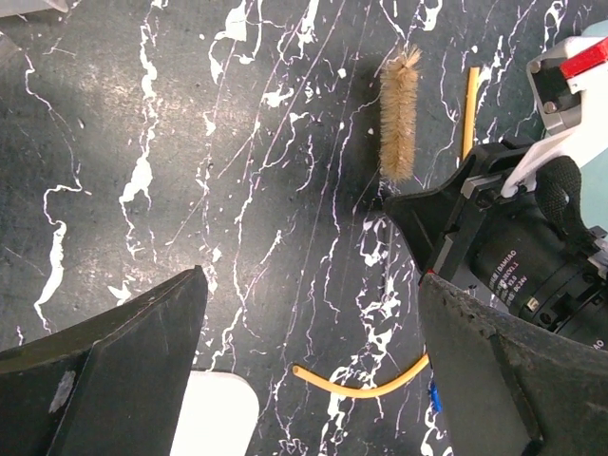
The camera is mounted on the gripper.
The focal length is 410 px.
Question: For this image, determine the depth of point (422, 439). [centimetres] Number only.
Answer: 43.7

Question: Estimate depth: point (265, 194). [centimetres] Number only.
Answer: 28.3

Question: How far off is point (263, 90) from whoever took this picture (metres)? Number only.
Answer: 0.265

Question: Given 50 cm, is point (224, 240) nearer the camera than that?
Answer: yes

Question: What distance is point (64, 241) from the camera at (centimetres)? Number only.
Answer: 23.1

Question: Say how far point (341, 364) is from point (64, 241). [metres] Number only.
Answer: 0.234

